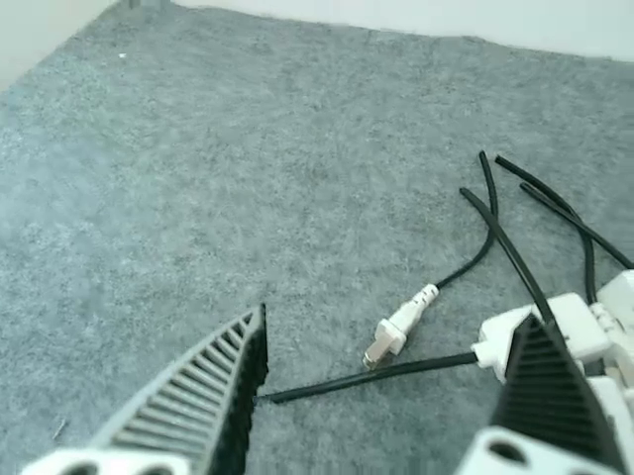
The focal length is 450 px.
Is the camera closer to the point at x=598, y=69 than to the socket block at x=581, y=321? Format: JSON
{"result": false}

